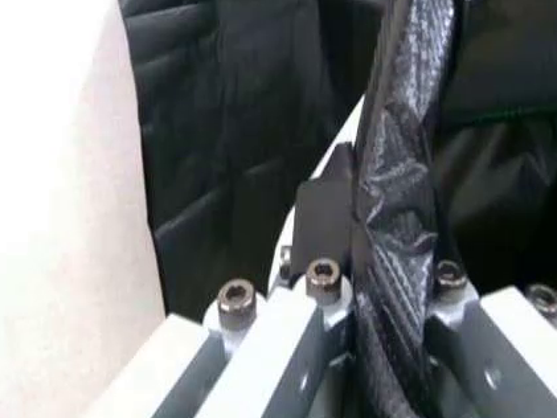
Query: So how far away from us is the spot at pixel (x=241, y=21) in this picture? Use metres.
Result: 0.370
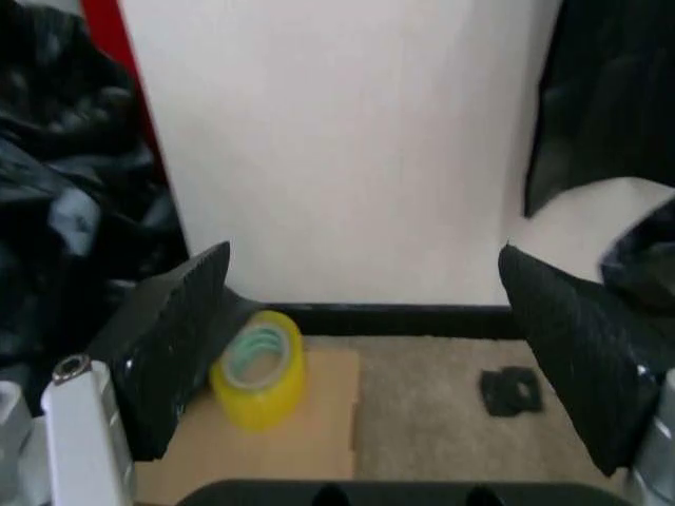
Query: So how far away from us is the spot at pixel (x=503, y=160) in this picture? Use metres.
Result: 0.442
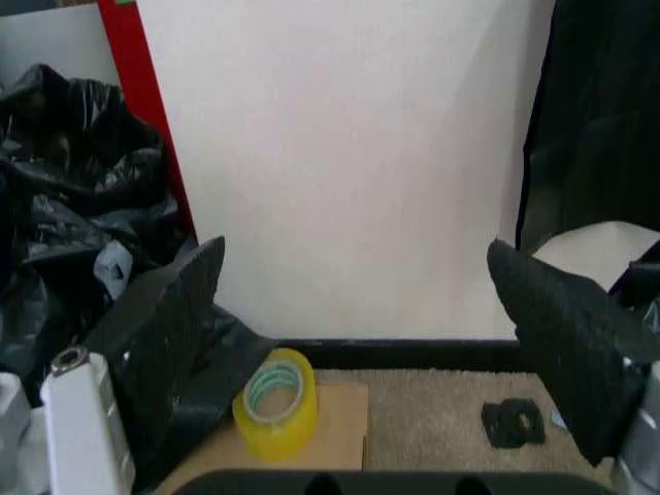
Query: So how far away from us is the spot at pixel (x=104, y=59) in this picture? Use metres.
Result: 0.645
